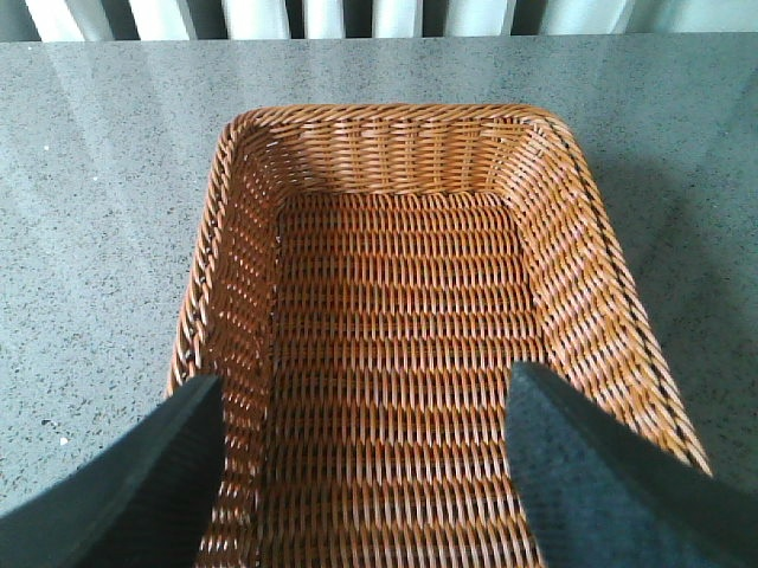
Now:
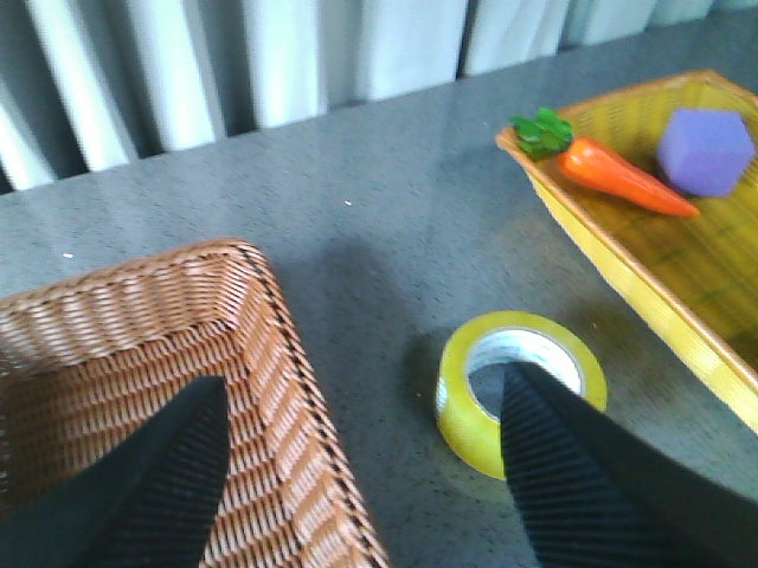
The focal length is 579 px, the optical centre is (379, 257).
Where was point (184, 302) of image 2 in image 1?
[467, 164]
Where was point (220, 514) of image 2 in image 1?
[482, 366]
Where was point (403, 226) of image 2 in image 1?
[705, 162]
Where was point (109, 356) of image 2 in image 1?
[386, 195]
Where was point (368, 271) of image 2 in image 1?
[660, 195]
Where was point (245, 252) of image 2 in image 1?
[552, 124]
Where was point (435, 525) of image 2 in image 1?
[717, 471]
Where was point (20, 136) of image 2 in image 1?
out of view
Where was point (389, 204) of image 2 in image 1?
[689, 136]
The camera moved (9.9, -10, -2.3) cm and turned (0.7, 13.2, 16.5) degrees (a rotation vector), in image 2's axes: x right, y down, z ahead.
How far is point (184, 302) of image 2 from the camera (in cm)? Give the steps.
Match in image 1: (467, 164)
Lens distortion: small
Without the rotation = (467, 164) rotated by (-0.7, -13.2, -16.5) degrees = (306, 169)
Disparity in y = 169 - 302 = -133 px
Pixels from centre = 169 - 257 = -88 px
Depth = (focal length × move down - pixels from centre × move ahead) / disparity = (579 × (-10) - (-88) × (-2.3)) / (-133) = (-5790 - 202.4) / (-133) = -5992.4 / (-133) = 45.1 cm
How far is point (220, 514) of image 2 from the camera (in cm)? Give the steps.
Match in image 1: (482, 366)
Lens distortion: small
Without the rotation = (482, 366) rotated by (-0.7, -13.2, -16.5) degrees = (377, 357)
Disparity in x = 377 - 220 = 157 px
Pixels from centre = 377 - 379 = -2 px
Depth = (focal length × move right - pixels from centre × move ahead) / disparity = (579 × 9.9 - (-2) × (-2.3)) / 157 = (5732.1 - 4.6) / 157 = 5727.5 / 157 = 36.5 cm
